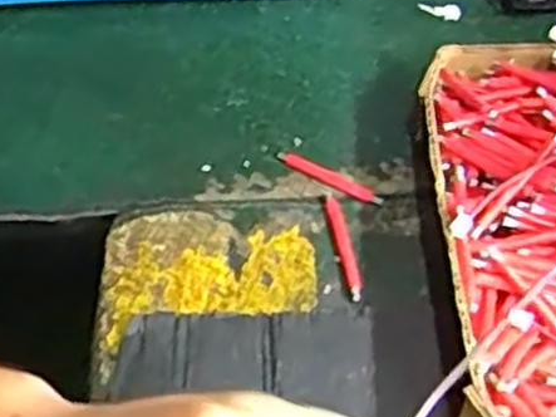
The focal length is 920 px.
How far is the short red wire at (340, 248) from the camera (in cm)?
41.9
